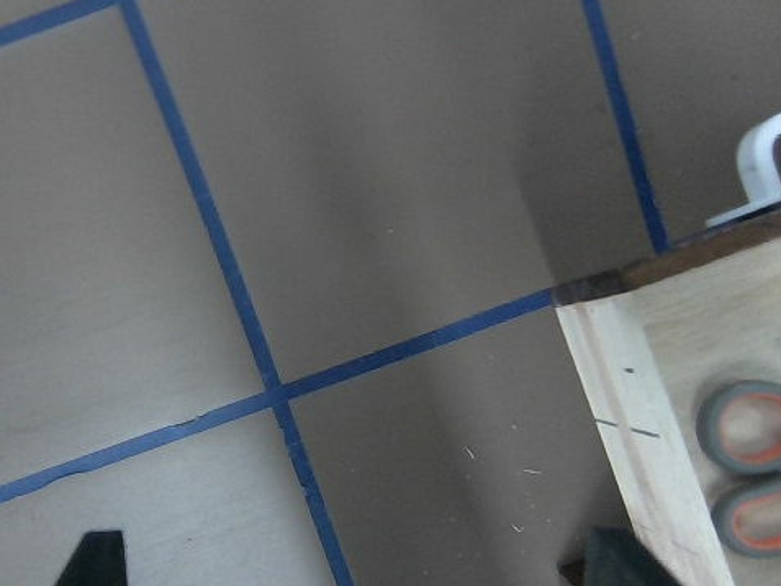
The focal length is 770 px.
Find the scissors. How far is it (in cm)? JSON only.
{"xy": [755, 423], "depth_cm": 33.5}
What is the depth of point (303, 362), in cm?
44.2
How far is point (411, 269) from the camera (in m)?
0.438
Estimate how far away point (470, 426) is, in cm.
45.1
